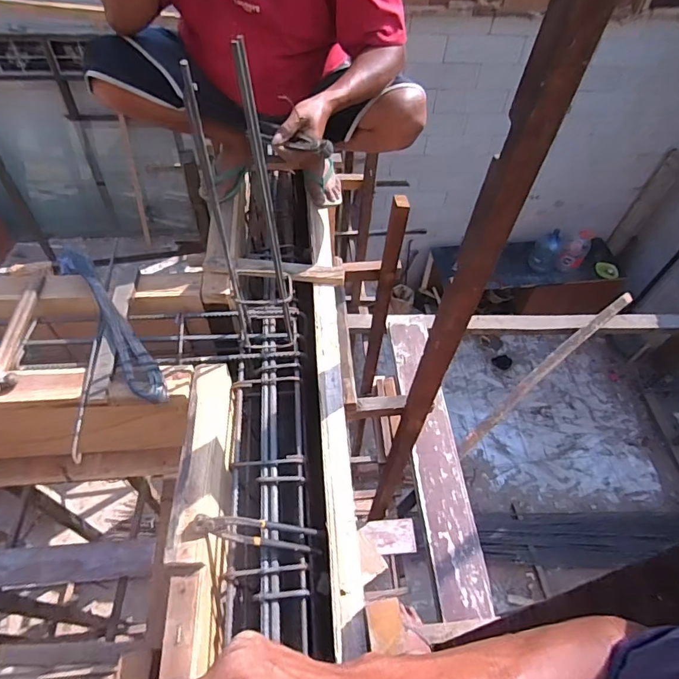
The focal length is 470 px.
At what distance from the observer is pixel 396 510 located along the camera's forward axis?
2.247 meters

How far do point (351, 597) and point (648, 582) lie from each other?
0.436m

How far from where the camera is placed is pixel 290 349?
3.448 ft

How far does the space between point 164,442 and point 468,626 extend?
88.2 centimetres

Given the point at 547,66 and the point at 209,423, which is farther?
the point at 209,423

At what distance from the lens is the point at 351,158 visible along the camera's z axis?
107.71 inches

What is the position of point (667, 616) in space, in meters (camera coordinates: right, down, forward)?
(0.303, 0.255, 0.434)

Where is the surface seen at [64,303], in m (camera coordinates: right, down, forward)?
(-0.631, -0.085, 1.105)

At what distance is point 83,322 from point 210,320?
29.1 centimetres

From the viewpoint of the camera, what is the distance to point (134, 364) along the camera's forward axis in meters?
0.925

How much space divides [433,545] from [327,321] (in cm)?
149.5

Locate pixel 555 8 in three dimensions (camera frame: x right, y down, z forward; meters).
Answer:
(0.271, -0.414, 0.556)

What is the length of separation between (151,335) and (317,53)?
0.700 meters

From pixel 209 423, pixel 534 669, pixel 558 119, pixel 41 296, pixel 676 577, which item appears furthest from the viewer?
pixel 41 296

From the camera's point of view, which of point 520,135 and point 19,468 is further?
point 19,468

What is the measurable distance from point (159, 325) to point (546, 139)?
0.842 metres

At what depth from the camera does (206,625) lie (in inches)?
30.57

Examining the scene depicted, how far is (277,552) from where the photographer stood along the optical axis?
825mm

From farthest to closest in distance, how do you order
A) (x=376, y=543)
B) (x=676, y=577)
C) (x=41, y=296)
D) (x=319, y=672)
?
(x=376, y=543) → (x=41, y=296) → (x=676, y=577) → (x=319, y=672)

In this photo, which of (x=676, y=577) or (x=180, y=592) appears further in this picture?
(x=180, y=592)

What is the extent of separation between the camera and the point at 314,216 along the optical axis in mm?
1225

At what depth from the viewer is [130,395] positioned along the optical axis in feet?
3.088

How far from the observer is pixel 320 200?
4.045 feet
